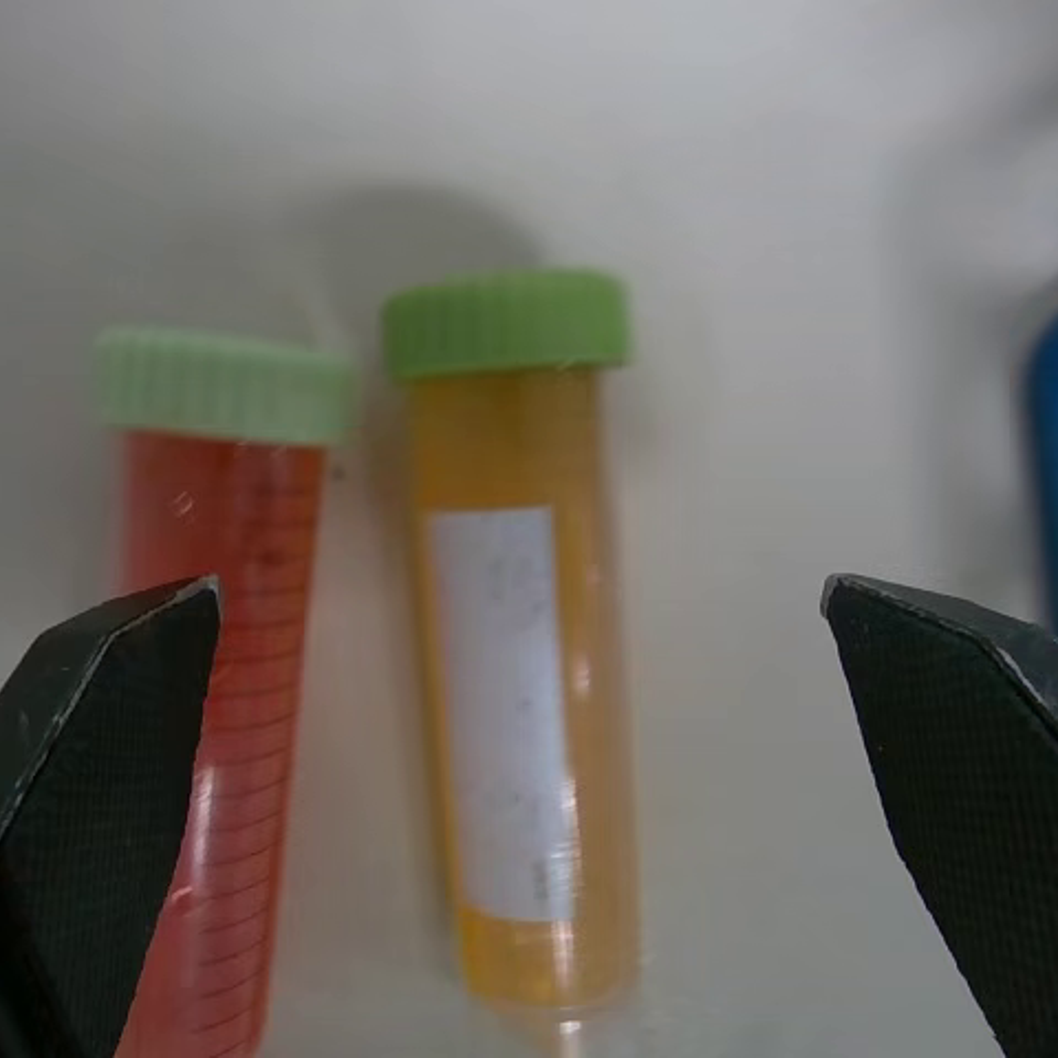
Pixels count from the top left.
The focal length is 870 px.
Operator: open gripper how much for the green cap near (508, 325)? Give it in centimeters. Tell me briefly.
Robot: A gripper closing on the green cap near (508, 325) needs an opening of about 1.3 centimeters.
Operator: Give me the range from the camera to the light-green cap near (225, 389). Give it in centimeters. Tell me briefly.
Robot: Seen from the camera, the light-green cap near (225, 389) lies at a depth of 11.4 centimeters.
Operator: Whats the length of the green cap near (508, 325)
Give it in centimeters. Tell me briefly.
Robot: Lengthwise, the green cap near (508, 325) comes in at around 3.4 centimeters.
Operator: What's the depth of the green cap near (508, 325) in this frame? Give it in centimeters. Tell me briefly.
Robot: The distance from the camera to the green cap near (508, 325) is 11.5 centimeters.
